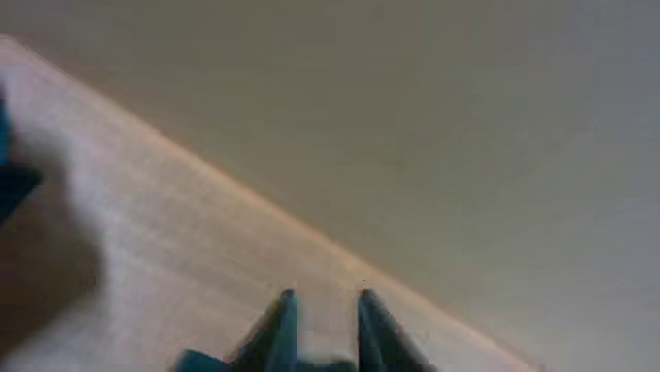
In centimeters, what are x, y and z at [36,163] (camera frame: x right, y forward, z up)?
(-21.3, 24.0, 1.7)

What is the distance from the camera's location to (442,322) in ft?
1.290

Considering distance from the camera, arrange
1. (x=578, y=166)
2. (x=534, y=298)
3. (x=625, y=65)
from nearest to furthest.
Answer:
(x=625, y=65) → (x=578, y=166) → (x=534, y=298)

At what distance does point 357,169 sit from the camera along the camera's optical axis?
27.9 cm

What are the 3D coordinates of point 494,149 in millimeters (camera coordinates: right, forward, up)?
(113, 231, 26)

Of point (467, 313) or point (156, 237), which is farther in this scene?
point (467, 313)

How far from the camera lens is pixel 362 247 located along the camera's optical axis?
35.8 cm

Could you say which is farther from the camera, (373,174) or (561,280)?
(561,280)

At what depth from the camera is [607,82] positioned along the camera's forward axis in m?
0.181

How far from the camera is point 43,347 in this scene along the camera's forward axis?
0.196 meters

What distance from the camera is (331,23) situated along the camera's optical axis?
198 mm

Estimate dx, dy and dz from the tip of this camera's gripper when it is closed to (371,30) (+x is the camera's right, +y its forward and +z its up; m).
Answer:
(0.025, 0.100, 0.125)

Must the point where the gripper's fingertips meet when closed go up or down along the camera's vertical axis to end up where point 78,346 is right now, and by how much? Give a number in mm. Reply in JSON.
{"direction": "down", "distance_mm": 65}

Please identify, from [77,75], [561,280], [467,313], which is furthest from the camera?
[467,313]

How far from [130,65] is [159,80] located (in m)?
0.024

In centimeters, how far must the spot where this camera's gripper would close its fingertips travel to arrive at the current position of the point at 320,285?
23.8

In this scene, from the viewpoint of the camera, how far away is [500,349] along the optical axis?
42.8 centimetres

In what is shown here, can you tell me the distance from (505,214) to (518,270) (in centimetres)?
8.3

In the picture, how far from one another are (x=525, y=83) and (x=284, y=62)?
0.492 feet

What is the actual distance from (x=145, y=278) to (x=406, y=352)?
0.239 m

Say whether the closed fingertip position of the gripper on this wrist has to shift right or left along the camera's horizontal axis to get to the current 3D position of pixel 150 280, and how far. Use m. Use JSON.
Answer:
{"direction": "left", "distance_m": 0.132}

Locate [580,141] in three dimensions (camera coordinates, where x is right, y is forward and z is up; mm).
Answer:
(158, 210, 29)

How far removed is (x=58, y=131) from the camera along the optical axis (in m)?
0.259

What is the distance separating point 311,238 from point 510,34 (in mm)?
246

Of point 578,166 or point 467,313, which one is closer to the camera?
point 578,166

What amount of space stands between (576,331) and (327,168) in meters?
0.341

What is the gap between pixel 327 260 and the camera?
1.129 ft
